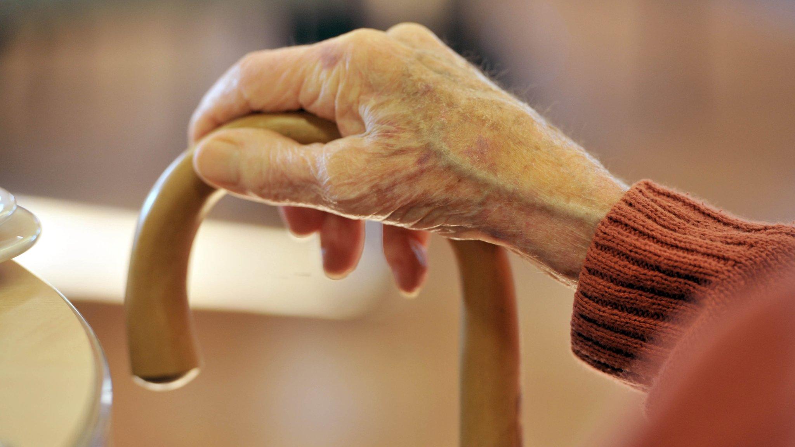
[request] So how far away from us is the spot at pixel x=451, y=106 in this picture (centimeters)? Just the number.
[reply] 27.7
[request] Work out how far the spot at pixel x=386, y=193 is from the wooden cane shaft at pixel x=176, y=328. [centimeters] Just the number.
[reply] 8.4
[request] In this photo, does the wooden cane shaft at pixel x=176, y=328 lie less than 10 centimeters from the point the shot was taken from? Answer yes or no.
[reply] No
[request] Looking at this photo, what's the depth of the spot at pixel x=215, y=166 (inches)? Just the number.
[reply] 11.1
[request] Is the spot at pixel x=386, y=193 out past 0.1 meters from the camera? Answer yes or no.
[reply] Yes
